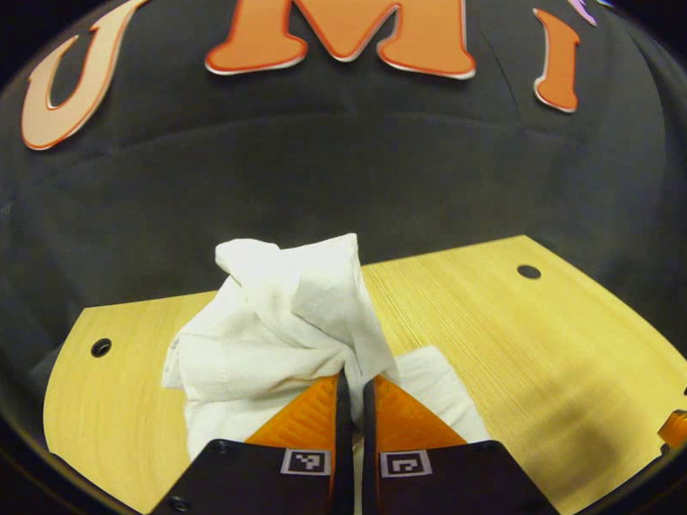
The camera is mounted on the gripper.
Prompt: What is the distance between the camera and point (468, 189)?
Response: I'd estimate 43.7 centimeters.

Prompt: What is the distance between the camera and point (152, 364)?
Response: I'd estimate 33.9 centimeters.

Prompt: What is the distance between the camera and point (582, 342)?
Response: I'd estimate 29.0 centimeters.

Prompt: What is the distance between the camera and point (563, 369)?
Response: I'd estimate 25.4 centimeters.

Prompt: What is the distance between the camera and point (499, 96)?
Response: I'd estimate 31.8 centimeters.

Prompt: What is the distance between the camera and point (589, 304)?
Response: I'd estimate 35.6 centimeters.

